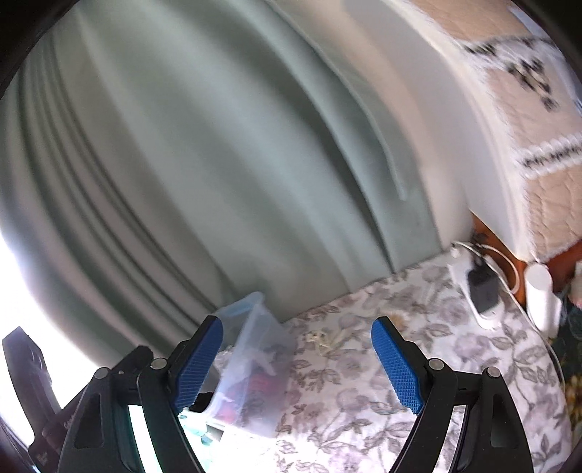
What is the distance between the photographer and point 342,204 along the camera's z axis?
0.381m

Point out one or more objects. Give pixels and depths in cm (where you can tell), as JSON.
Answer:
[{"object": "white cylinder", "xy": [542, 298]}, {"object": "black adapter", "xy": [482, 291], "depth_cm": 22.4}]

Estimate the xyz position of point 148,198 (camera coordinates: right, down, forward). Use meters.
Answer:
(-0.353, -0.140, 0.446)

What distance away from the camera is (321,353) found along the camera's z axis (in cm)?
44.8

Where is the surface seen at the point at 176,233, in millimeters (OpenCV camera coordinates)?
(-291, -55, 497)

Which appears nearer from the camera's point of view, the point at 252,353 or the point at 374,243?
the point at 252,353

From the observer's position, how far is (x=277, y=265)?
50.1 centimetres

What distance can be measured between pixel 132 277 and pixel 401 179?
0.624 m

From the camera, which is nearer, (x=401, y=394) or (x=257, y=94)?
(x=401, y=394)

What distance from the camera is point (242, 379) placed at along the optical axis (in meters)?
0.336

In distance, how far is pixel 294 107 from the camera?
0.307 meters

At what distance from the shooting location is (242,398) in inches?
12.47

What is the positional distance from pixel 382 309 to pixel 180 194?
1.637 feet

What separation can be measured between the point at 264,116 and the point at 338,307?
0.445 metres

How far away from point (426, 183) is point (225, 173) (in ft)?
1.307

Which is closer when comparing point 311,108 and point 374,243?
point 311,108

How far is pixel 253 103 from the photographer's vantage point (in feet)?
0.978

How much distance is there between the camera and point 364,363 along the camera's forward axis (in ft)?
1.184
